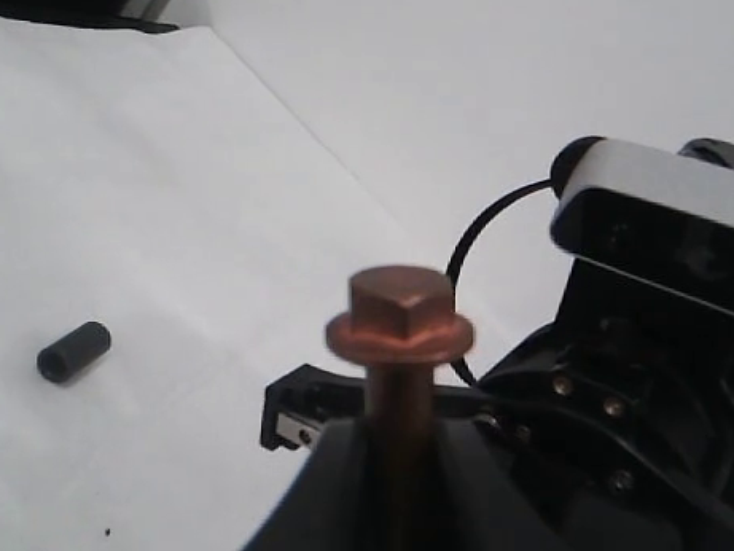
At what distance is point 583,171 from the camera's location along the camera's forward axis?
171mm

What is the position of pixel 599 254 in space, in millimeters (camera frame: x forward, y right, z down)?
(175, 52, -5)

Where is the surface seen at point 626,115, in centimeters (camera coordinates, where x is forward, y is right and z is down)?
(67.9, 22.6, -13.9)

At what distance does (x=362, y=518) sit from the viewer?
0.097m

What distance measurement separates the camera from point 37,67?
0.555 meters

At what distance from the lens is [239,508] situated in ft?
1.263

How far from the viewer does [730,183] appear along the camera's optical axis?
0.531 ft

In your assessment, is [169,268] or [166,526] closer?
[166,526]

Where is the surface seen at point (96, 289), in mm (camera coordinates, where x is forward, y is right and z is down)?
(430, -146, 7)

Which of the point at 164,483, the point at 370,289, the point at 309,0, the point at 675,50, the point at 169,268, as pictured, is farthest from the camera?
the point at 309,0

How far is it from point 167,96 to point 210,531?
0.408 meters

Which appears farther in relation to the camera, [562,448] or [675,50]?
[675,50]

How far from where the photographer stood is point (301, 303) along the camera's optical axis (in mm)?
561

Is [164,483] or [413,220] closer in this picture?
[164,483]

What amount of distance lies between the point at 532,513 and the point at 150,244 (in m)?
0.435

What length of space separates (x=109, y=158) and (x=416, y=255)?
32.7cm

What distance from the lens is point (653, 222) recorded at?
0.163 m

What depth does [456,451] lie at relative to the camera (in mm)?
103

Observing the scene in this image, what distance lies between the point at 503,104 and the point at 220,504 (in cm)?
47.3

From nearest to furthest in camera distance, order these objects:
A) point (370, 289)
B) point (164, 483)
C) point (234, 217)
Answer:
point (370, 289)
point (164, 483)
point (234, 217)

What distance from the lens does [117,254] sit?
46.5 cm

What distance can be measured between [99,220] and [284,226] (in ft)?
0.589

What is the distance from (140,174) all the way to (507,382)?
412 millimetres
